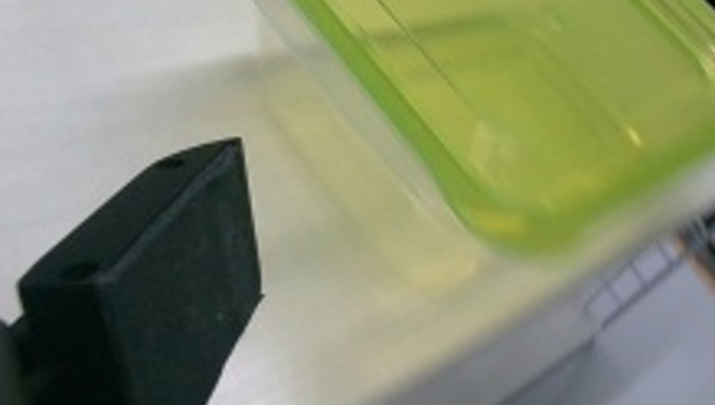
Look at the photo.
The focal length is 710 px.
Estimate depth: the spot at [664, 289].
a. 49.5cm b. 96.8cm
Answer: a.
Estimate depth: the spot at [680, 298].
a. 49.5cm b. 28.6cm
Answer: a.
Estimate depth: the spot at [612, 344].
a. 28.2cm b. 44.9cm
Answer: b.
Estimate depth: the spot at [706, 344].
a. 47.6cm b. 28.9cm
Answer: a.
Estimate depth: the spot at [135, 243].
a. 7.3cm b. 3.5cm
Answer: a.
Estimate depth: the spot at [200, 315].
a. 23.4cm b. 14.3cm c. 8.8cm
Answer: c.
